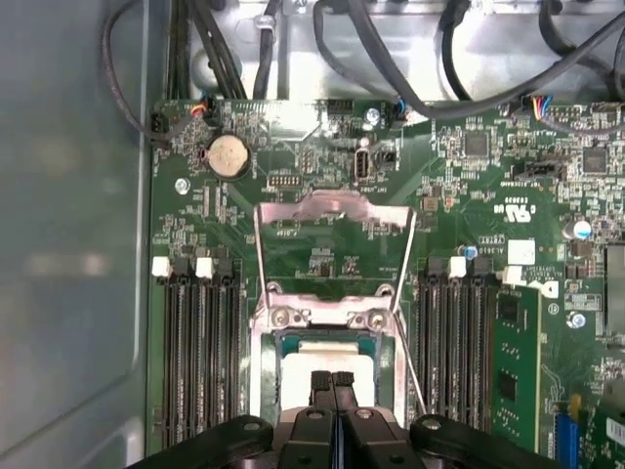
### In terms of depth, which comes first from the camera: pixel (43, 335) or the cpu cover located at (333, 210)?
That's pixel (43, 335).

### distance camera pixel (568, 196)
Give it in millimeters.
That's 189 millimeters.

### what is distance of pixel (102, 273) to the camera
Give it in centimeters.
Approximately 15.8 centimeters.

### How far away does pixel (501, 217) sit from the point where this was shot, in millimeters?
Roughly 190 millimeters from the viewpoint.

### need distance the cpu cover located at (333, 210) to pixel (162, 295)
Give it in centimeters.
The distance is about 9.4 centimeters.

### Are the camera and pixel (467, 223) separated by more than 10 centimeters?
yes

